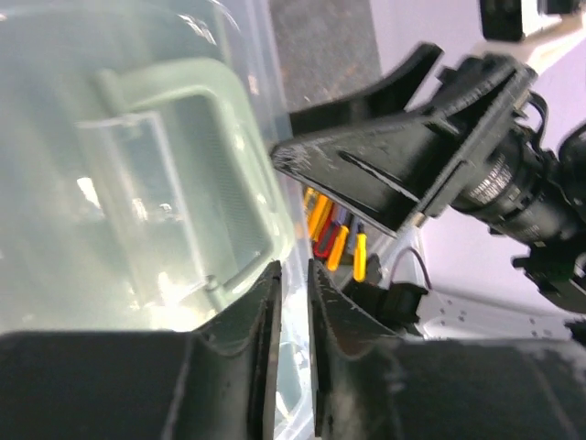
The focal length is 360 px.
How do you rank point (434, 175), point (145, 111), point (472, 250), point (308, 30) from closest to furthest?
point (145, 111)
point (434, 175)
point (308, 30)
point (472, 250)

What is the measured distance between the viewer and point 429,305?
1.866 feet

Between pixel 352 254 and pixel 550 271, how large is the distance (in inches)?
15.40

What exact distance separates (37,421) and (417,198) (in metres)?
0.188

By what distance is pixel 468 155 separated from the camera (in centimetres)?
18.3

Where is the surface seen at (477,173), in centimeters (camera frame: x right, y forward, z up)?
(10.3, 20.6, 2.7)

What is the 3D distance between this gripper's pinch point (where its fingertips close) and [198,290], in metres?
0.046

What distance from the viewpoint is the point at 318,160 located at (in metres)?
0.186

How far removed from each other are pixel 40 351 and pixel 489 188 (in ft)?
0.754

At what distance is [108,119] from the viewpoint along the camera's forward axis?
0.129 metres

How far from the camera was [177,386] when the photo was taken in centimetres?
3.3

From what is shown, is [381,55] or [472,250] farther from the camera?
[472,250]

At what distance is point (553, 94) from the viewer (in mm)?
569

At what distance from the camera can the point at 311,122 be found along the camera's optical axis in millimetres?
232

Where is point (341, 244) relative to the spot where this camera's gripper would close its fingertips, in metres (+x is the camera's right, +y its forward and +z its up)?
(0.074, 0.447, -0.019)

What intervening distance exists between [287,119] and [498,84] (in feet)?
0.394

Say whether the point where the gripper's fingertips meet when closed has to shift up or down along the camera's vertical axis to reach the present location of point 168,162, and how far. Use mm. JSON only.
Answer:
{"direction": "up", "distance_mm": 43}

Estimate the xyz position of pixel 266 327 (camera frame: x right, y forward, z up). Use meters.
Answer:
(-0.008, 0.090, -0.027)

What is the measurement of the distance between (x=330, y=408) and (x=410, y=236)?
33.07 inches

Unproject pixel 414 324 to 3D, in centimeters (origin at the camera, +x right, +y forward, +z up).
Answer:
(18.4, 56.7, -16.5)

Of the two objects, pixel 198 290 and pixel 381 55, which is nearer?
pixel 198 290

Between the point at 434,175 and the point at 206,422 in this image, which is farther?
the point at 434,175

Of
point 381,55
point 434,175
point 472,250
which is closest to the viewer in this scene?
point 434,175

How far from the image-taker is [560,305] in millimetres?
262

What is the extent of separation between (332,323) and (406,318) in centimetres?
53.8

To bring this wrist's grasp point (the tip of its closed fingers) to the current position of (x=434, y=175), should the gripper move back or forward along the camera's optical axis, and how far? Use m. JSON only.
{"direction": "forward", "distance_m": 0.040}

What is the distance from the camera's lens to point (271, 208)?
18.7cm
